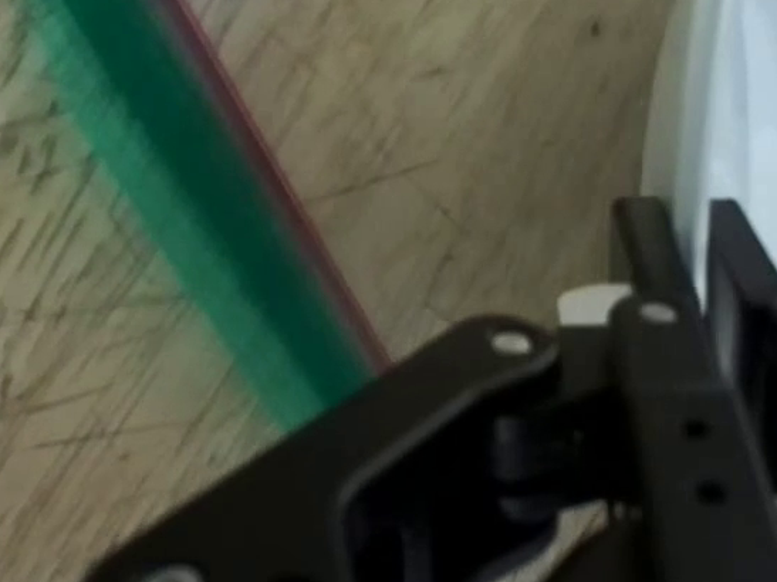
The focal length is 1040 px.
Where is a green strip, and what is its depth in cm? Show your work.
Position in the image: (129, 26)
Edge pixels: (55, 81), (160, 21)
Size in the image = √((160 - 55)² + (81 - 21)²) = 121 px
Real size ≈ 1.8 cm
Distance from the camera = focal length × real size / size in the image = 1040 × 1.8 / 121 = 15.5 cm
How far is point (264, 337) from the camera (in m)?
0.178
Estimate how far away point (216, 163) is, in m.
0.167
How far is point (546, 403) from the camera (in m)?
0.119
